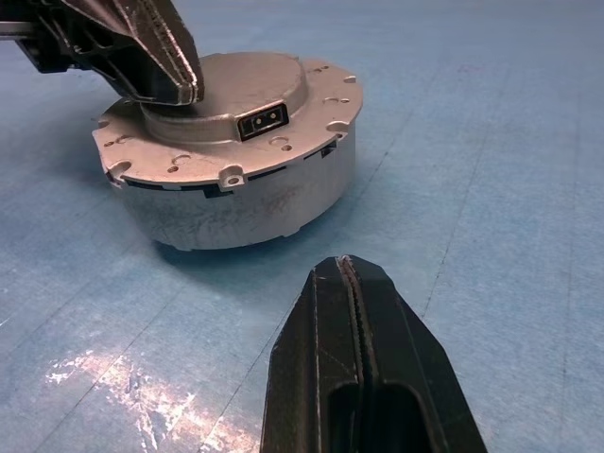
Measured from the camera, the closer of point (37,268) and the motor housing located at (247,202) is the motor housing located at (247,202).
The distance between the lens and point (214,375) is 4.2 inches.
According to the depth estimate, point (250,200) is 4.6 inches from the camera.
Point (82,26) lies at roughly 4.6 inches from the camera.
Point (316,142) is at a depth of 4.6 inches.
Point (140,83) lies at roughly 4.8 inches from the camera.
